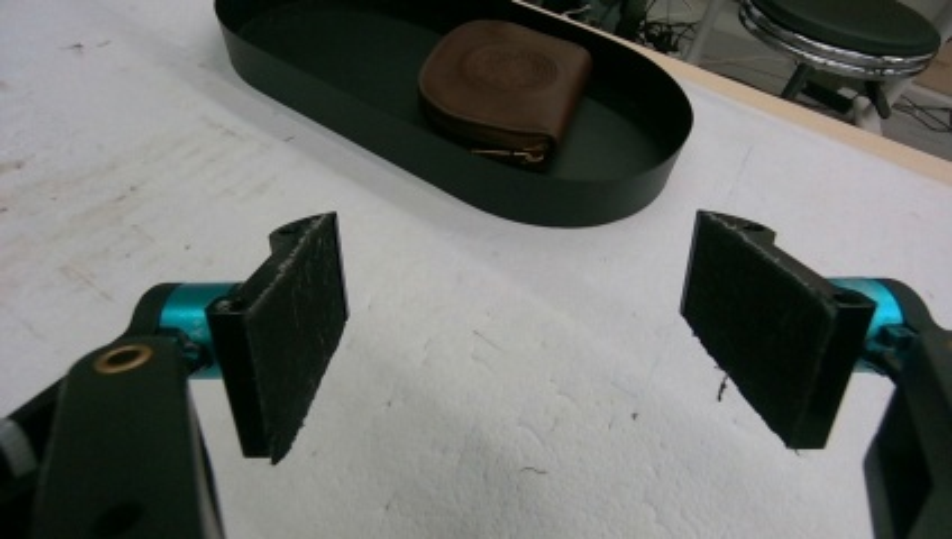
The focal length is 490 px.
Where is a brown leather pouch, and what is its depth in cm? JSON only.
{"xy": [504, 72], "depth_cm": 26.3}
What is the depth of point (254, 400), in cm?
7.3
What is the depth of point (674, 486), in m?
0.158
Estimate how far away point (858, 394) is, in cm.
18.9
